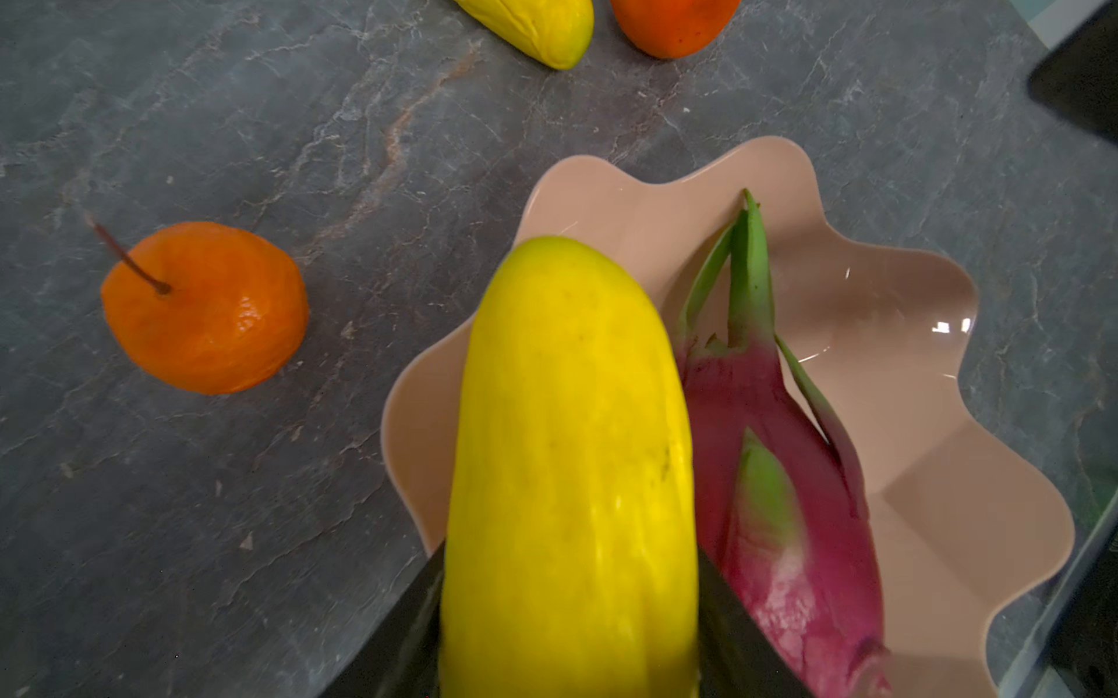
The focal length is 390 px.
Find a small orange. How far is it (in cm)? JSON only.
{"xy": [204, 296], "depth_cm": 13.7}
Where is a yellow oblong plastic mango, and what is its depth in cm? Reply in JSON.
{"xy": [572, 554], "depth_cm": 6.1}
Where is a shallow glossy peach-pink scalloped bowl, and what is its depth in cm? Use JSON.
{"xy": [875, 309], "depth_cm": 18.3}
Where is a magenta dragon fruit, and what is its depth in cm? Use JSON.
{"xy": [782, 515], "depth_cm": 10.9}
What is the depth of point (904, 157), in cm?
27.5
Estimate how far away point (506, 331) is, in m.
0.07
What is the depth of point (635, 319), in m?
0.07
